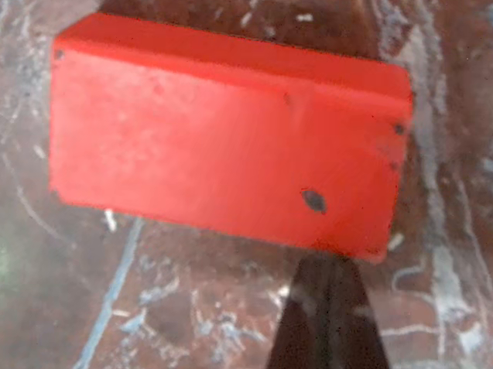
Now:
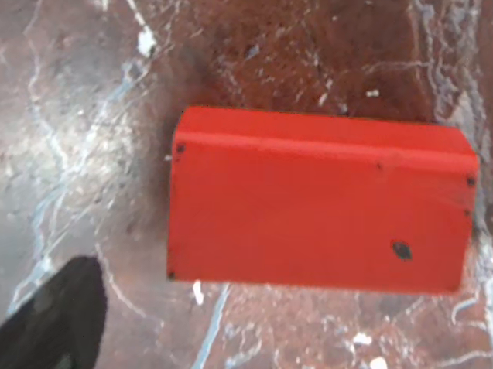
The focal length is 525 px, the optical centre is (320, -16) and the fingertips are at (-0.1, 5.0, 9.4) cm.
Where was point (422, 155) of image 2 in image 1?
[340, 93]
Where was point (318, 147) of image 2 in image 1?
[215, 69]
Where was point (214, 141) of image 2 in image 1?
[97, 49]
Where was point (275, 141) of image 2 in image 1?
[166, 57]
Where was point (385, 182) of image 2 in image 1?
[295, 119]
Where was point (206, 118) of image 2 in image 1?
[100, 25]
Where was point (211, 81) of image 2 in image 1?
out of view
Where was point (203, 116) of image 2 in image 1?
[98, 23]
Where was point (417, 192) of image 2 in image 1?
[333, 135]
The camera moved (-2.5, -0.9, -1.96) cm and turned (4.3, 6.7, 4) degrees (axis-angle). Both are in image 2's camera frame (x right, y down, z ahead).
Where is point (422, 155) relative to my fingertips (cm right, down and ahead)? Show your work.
Match in image 1: (340, 93)
Lens distortion: small
With the camera's turn undone = (340, 93) rotated by (-4.3, -6.7, -4) degrees = (287, 136)
Disparity in x = 287 - 422 = -135 px
Pixels from centre = 287 - 320 = -33 px
Depth = (focal length * move right - pixels from centre * move ahead) / disparity = (525 * (-2.5) - (-33) * (-1.96)) / (-135) = (-1312.5 - 64.68) / (-135) = -1377.18 / (-135) = 10.2 cm
Right of the camera: about 2.0 cm
Down from the camera: about 3.1 cm
From the fingertips = (right, down, depth) - fingertips = (2.0, 3.1, 10.2) - (-0.1, 5.0, 9.4) = (2.1, -1.9, 0.8) cm
Between the fingers? maybe
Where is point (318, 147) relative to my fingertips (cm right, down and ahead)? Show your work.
Match in image 1: (215, 69)
Lens distortion: small
With the camera's turn undone = (215, 69) rotated by (-4.3, -6.7, -4) degrees = (155, 123)
Disparity in x = 155 - 318 = -163 px
Pixels from centre = 155 - 320 = -165 px
Depth = (focal length * move right - pixels from centre * move ahead) / disparity = (525 * (-2.5) - (-165) * (-1.96)) / (-163) = (-1312.5 - 323.4) / (-163) = -1635.9 / (-163) = 10.0 cm
Right of the camera: about 0.0 cm
Down from the camera: about 2.9 cm
From the fingertips = (right, down, depth) - fingertips = (0.0, 2.9, 10.0) - (-0.1, 5.0, 9.4) = (0.1, -2.1, 0.6) cm
Between the fingers? maybe
